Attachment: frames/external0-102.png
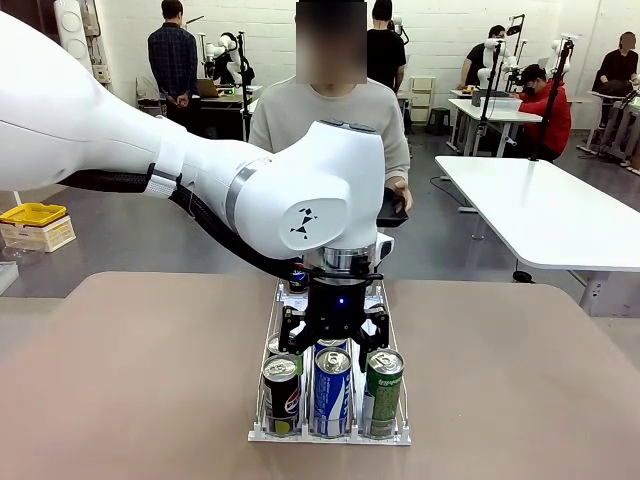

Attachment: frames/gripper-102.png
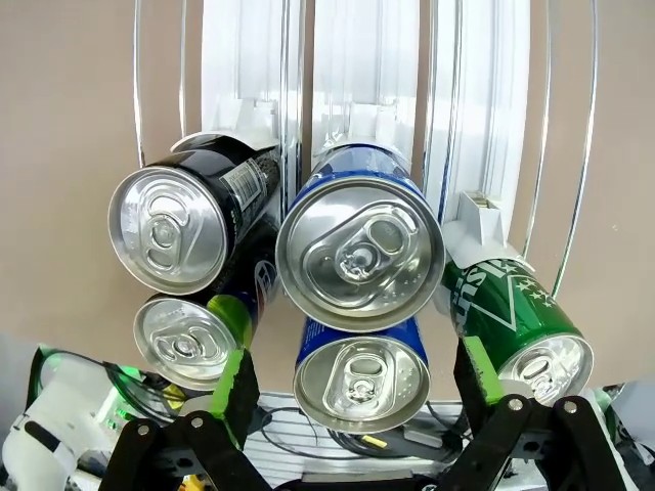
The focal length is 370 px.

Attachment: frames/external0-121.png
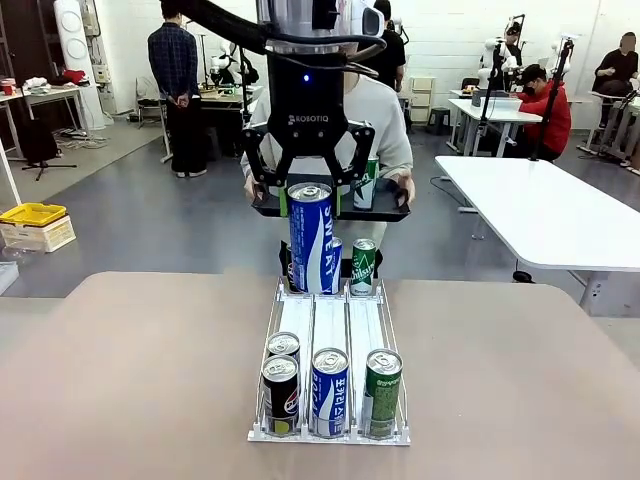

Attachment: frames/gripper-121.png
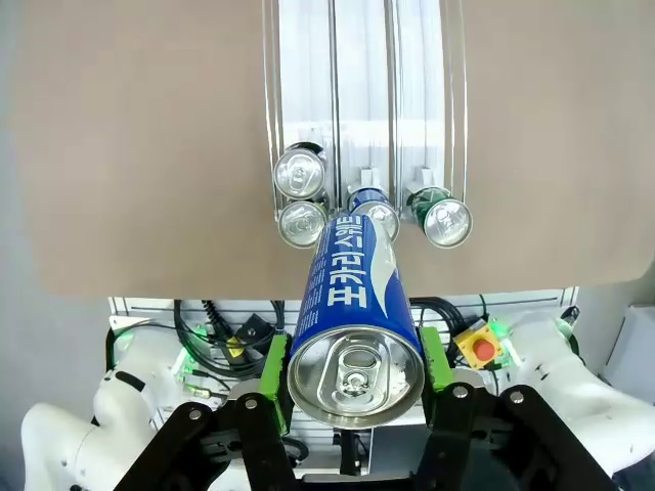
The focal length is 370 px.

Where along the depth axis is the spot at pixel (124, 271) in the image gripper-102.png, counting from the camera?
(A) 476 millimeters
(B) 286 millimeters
B
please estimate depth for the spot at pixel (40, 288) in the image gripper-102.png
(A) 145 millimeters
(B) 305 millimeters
B
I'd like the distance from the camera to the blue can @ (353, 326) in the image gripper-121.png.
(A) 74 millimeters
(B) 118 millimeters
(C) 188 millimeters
B
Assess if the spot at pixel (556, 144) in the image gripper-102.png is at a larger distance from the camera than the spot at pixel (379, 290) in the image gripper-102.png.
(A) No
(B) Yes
B
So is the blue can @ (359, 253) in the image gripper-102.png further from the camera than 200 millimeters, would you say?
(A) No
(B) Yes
A
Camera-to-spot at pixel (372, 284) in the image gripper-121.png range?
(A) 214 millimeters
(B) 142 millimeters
B
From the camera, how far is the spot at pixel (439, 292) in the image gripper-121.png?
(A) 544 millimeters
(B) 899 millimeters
A
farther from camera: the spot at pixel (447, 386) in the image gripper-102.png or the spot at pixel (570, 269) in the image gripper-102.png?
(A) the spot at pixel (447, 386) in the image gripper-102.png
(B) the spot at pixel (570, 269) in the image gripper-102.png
A
